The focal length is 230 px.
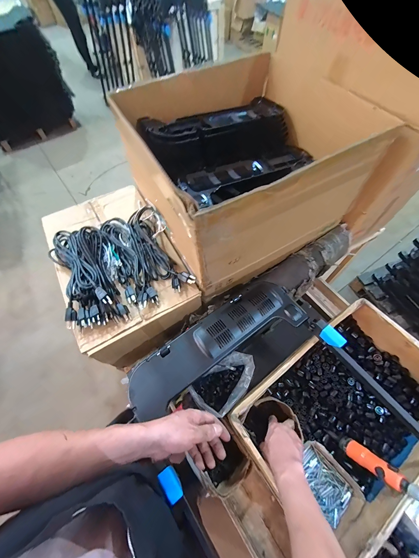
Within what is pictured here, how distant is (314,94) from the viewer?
0.727 meters

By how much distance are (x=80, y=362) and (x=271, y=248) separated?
149.8cm

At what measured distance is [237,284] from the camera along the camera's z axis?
28.80 inches

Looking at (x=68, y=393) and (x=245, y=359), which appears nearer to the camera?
(x=245, y=359)

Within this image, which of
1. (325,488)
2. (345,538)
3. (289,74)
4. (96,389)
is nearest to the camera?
(345,538)

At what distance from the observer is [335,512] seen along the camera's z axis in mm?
558

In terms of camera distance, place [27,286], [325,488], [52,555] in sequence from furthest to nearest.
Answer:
[27,286] > [325,488] > [52,555]

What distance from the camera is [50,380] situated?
4.971 ft

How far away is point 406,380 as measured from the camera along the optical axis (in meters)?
0.692

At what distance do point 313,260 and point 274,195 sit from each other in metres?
0.360

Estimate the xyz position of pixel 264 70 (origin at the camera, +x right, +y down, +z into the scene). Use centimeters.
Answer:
(18.7, -70.9, 78.1)

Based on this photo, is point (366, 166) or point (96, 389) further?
point (96, 389)

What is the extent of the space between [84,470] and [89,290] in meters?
0.399

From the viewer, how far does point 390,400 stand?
1.998 feet

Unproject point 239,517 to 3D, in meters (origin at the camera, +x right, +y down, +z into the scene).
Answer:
(0.081, 0.646, 0.623)

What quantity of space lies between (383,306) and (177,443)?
157.8 centimetres

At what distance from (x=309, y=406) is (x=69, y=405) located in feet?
4.687

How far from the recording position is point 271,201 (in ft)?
1.613

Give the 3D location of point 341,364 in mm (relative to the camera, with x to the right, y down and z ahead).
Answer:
(410, 266, 718)

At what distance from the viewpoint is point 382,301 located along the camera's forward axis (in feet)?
4.874

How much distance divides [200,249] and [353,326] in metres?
0.591

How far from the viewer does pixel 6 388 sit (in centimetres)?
151.5

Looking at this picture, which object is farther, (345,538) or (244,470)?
(244,470)
